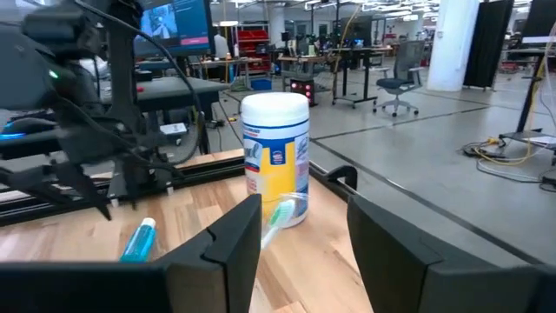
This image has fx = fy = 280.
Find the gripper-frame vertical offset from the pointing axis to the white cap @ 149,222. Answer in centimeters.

It's 21.7 centimeters down in the gripper's frame.

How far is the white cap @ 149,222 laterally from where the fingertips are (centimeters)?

Maybe 23.0 centimeters left.

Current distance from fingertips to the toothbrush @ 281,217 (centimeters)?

Estimated at 14.1 centimeters.

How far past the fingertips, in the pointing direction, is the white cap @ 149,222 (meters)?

Around 0.314 meters to go.

